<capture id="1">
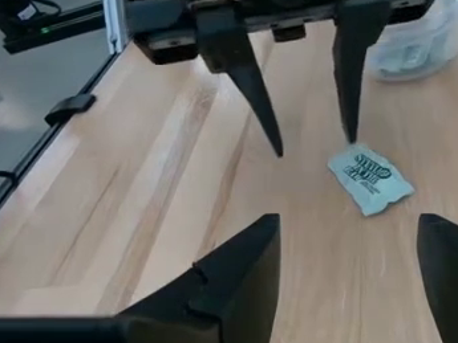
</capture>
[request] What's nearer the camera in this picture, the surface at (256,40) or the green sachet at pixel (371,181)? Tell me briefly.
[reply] Should be the green sachet at pixel (371,181).
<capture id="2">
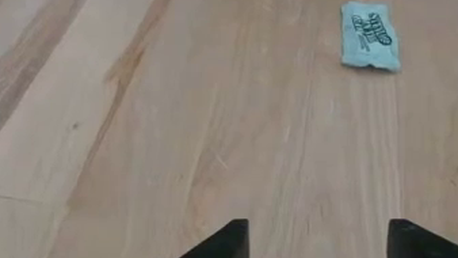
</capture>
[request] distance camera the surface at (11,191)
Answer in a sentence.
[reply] I'd estimate 19.9 cm.
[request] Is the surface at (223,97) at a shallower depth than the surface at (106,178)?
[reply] No
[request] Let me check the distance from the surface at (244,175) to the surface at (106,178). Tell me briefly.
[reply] Roughly 6.2 cm.
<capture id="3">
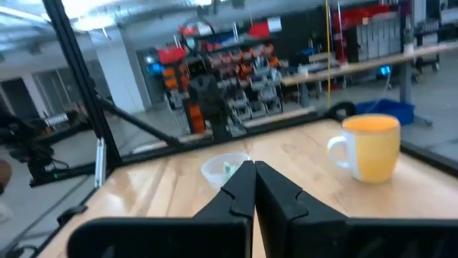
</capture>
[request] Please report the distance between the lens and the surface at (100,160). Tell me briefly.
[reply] About 68.7 cm.
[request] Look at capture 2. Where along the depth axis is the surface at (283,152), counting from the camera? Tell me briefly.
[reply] 21.2 cm, roughly.
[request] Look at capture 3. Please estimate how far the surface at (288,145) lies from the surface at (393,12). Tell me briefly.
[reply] Just about 266.7 cm.
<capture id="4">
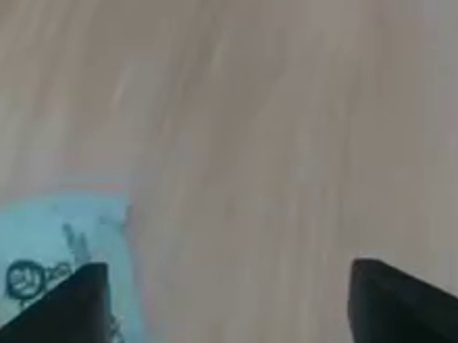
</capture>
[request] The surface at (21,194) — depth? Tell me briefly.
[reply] 13.7 cm.
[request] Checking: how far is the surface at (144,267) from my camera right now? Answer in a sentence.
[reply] The surface at (144,267) sits about 13.8 cm away.
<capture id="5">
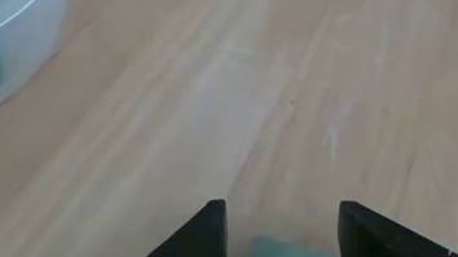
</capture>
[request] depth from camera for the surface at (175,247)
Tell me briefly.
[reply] 7.9 cm, roughly.
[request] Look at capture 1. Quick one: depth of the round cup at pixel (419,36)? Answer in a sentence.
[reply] I'd estimate 28.6 cm.
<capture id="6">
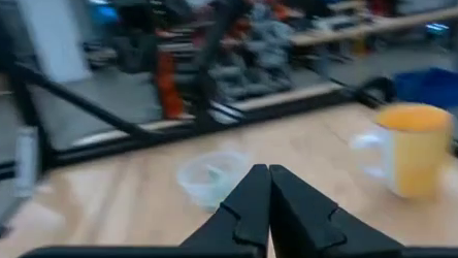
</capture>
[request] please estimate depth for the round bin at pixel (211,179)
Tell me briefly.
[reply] 51.2 cm.
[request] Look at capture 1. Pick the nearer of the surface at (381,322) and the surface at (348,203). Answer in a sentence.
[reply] That would be the surface at (381,322).
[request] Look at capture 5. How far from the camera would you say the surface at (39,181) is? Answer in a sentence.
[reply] It's about 12.1 cm away.
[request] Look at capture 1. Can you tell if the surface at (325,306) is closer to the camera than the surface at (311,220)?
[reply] Yes
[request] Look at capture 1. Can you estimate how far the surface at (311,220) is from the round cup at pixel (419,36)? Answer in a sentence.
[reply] I get 15.3 cm.
